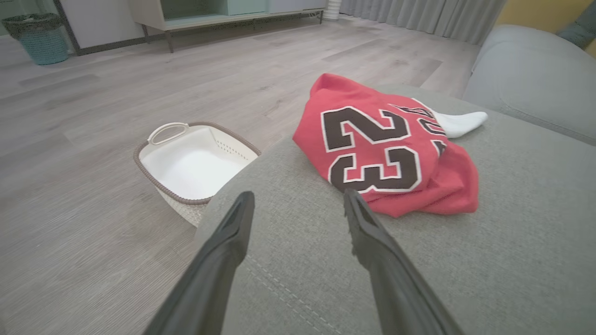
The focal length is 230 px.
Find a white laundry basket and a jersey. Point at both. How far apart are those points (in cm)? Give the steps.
White laundry basket: at (189, 163), depth ≈ 65.3 cm
Jersey: at (371, 140), depth ≈ 20.6 cm
Difference in the image plane ≈ 38.0 cm
Depth difference = 65.3 - 20.6 = 44.7 cm
Straight-line distance = sqrt(difference in the image plane^2 + depth difference^2) = sqrt(38.0^2 + 44.7^2) = 58.7 cm
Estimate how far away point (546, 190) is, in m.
0.22
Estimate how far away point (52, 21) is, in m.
1.23
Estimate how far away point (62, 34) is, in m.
1.31
